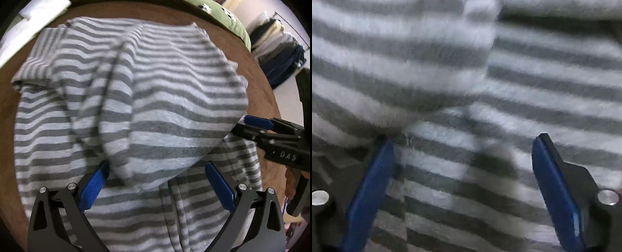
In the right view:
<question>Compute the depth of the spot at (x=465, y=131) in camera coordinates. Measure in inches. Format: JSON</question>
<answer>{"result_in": 5.9}</answer>
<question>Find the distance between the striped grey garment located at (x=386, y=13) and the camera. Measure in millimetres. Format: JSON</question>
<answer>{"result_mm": 116}</answer>
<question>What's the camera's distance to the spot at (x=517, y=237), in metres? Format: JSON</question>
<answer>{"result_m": 0.140}</answer>
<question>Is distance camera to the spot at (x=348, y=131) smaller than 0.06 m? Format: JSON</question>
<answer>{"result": false}</answer>
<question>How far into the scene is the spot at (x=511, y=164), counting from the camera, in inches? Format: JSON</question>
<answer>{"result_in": 5.8}</answer>
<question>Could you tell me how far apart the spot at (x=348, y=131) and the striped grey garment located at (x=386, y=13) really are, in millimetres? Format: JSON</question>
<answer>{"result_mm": 55}</answer>
